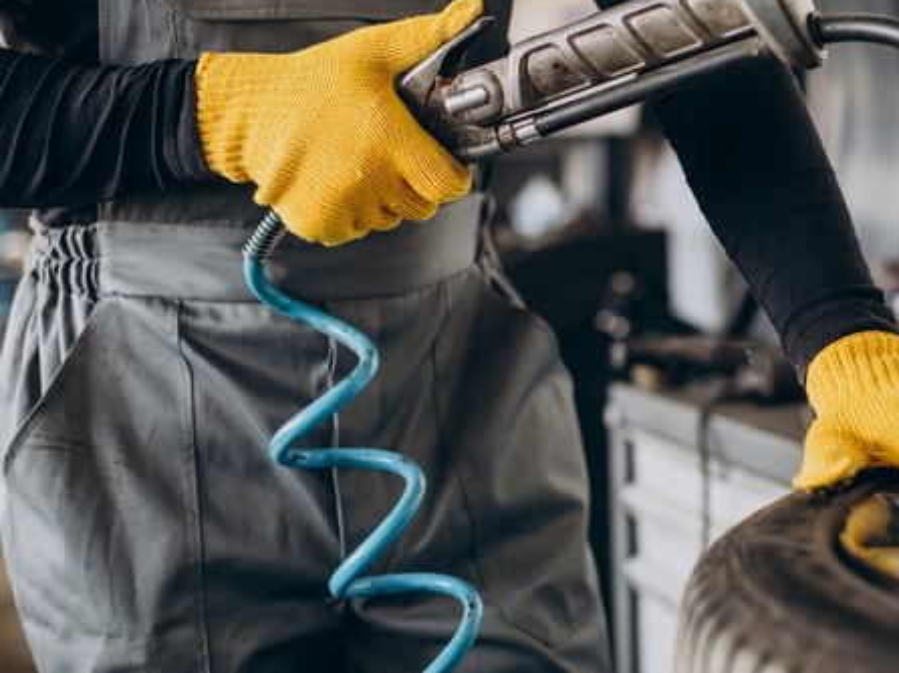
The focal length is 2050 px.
The yellow knit glove at x=333, y=129 is roughly twelve centimetres across.
